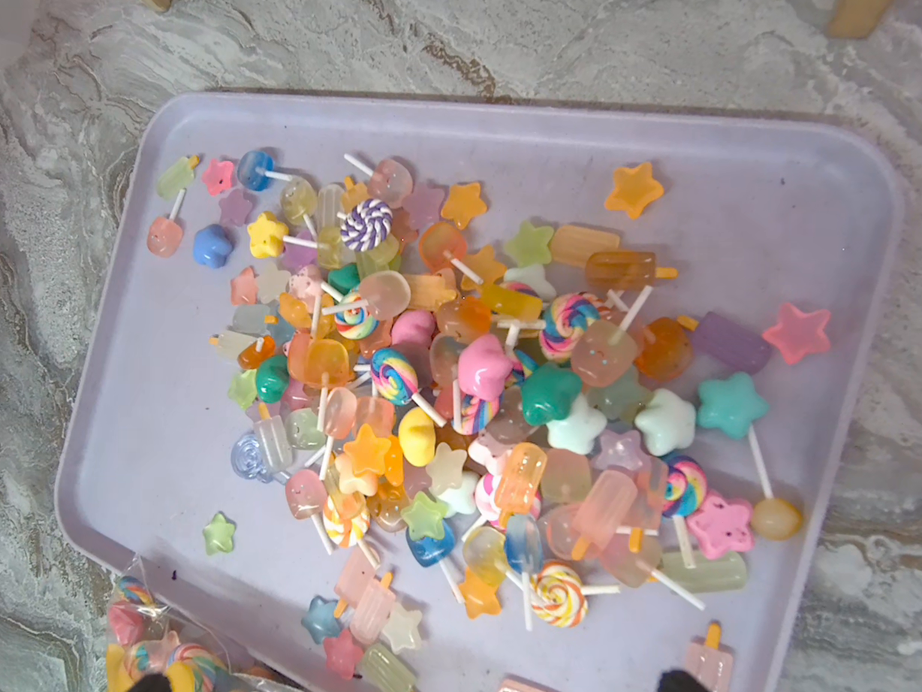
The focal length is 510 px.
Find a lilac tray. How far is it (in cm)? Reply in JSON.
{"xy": [774, 224], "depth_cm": 19.7}
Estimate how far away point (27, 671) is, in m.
0.339
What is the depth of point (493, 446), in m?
0.210
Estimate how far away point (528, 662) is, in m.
0.219
